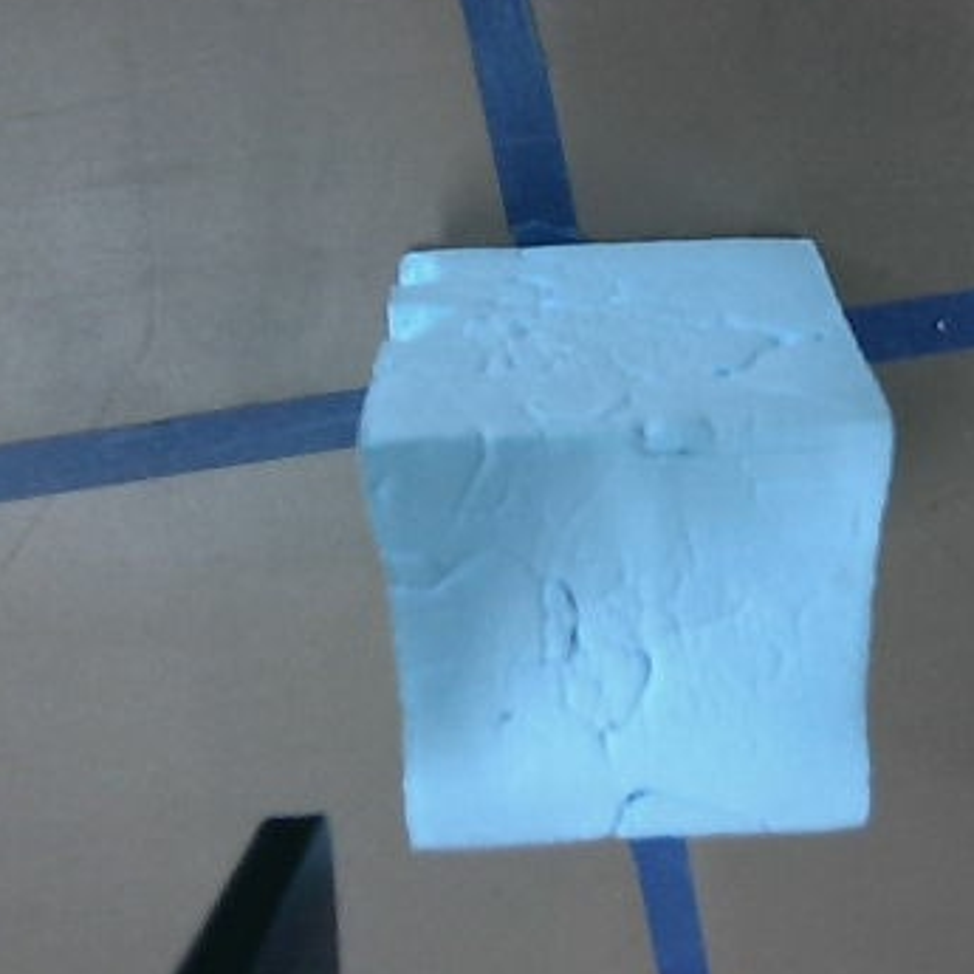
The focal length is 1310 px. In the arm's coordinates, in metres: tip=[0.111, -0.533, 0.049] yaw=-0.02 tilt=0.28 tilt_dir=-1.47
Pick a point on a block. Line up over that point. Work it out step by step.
Block: at (625, 441)
Spot straight below the gripper: (720, 814)
Error right in the picture: about -0.010 m
Error up in the picture: about 0.052 m
Picture right, in the arm's axes = (cos(yaw), sin(yaw)) = (cos(-0.02), sin(-0.02)) = (1.000, -0.020)
Picture up, in the arm's axes = (-sin(yaw), cos(yaw)) = (0.020, 1.000)
Move = error right * picture right + error up * picture up = -0.010 * (1.000, -0.020) + 0.052 * (0.020, 1.000) = (-0.009, 0.052) m
New position = tip + move = (0.111, -0.533) + (-0.009, 0.052) = (0.102, -0.481) m
Distance to move = sqrt((-0.009)^2 + 0.052^2) = 0.053 m
Lined up before moving (within 0.02 m)? 0.053 >= 0.02, so no
